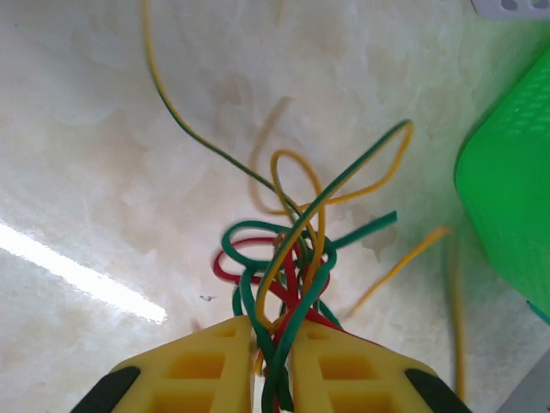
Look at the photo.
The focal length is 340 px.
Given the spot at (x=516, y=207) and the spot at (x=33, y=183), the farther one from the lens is the spot at (x=516, y=207).
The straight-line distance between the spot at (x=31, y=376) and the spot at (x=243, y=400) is 15 cm.
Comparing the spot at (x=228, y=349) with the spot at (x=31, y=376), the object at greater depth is the spot at (x=31, y=376).
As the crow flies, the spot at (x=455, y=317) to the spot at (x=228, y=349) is 36 cm.
